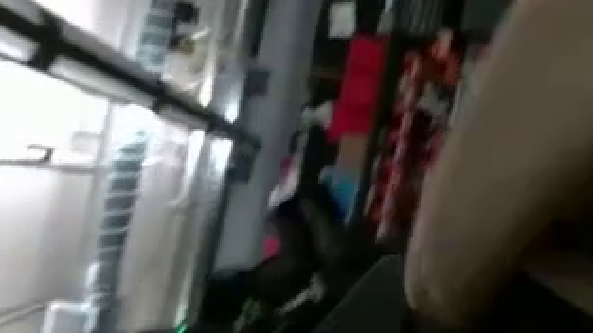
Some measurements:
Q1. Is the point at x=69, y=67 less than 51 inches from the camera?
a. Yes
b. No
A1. b

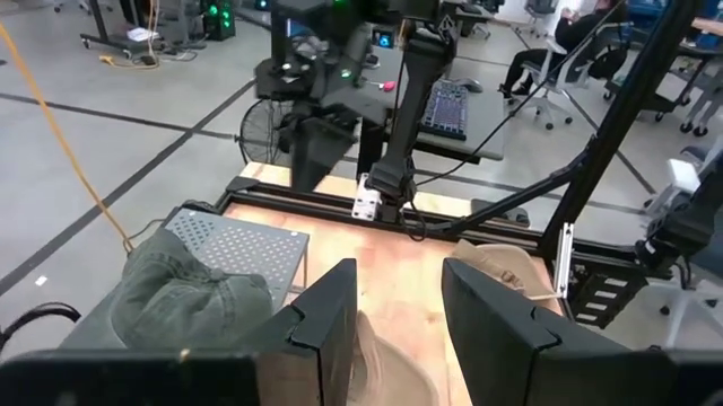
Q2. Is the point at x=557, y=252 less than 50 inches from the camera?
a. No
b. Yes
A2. b

